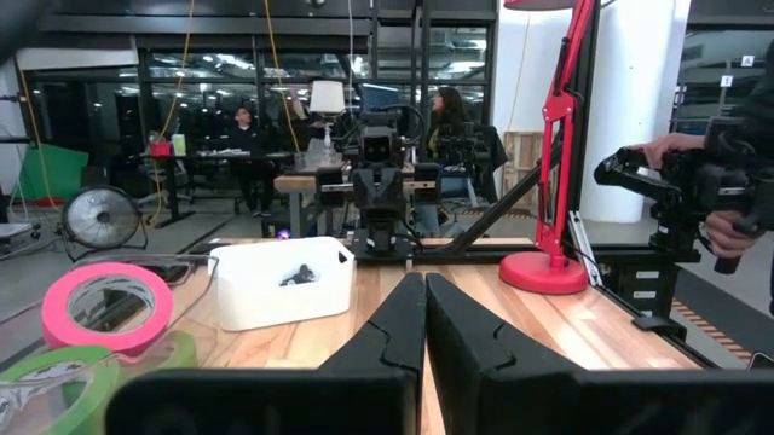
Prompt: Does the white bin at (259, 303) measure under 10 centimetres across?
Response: nope

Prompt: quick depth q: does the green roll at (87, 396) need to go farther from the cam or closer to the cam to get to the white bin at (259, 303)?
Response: farther

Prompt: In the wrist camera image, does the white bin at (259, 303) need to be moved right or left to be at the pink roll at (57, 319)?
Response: left

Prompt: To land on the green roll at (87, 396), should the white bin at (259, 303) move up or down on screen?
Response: down

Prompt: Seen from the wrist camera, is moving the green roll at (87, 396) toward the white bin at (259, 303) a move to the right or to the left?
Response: right

